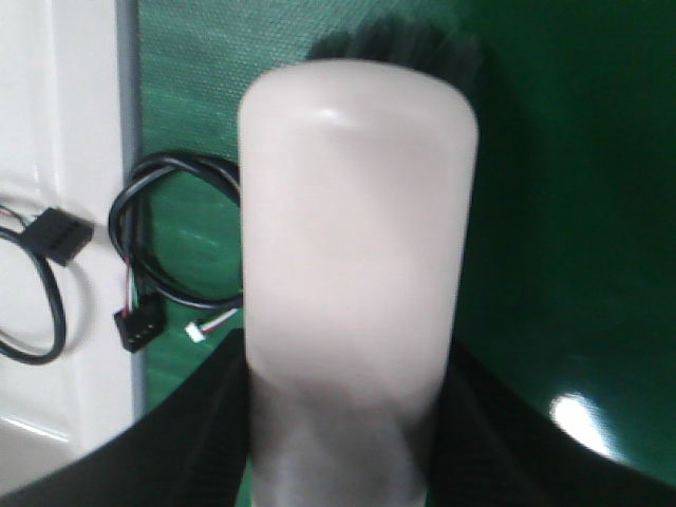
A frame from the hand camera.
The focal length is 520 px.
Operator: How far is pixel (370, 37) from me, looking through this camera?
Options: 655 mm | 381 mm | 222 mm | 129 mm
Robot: 129 mm
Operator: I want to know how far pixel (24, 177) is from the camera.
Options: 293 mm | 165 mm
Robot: 165 mm
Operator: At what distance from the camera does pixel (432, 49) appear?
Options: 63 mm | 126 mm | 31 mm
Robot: 126 mm
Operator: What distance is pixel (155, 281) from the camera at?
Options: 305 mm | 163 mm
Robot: 163 mm
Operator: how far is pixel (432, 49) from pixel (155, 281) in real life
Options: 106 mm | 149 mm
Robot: 106 mm
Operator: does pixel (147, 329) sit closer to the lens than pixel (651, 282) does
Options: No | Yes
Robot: No
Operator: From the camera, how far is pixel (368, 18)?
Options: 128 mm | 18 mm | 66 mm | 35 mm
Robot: 128 mm
